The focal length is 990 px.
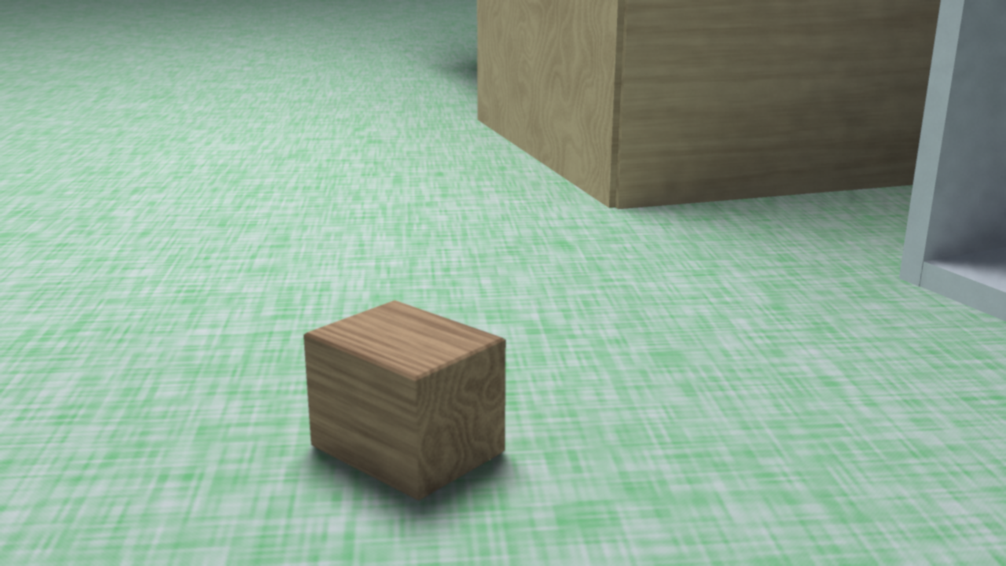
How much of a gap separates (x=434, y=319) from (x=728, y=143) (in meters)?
0.289

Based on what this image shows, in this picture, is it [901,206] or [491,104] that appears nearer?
[901,206]

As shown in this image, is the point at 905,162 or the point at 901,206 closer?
the point at 901,206

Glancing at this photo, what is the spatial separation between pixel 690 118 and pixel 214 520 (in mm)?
340

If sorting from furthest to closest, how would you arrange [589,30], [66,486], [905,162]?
[905,162]
[589,30]
[66,486]

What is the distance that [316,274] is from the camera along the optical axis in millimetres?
414

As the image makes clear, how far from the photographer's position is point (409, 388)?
24.3 centimetres

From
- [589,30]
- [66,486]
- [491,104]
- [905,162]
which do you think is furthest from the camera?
[491,104]

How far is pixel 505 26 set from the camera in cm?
64.9

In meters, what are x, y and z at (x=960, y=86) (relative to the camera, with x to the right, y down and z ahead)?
(0.174, -0.075, 0.379)

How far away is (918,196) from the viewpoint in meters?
0.398

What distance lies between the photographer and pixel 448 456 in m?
0.257

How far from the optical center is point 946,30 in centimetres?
37.5

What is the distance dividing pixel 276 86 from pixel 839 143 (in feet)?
1.716

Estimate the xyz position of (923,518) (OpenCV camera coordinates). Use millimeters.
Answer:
(105, 59, 247)

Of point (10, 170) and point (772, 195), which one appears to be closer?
point (772, 195)

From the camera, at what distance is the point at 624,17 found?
1.576 ft

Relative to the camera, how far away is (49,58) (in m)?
1.043

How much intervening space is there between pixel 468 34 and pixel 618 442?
1.062m

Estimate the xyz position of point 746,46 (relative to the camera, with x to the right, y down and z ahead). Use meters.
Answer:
(0.123, -0.119, 0.501)

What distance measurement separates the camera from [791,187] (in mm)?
537

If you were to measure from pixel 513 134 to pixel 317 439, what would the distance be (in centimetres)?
40.9
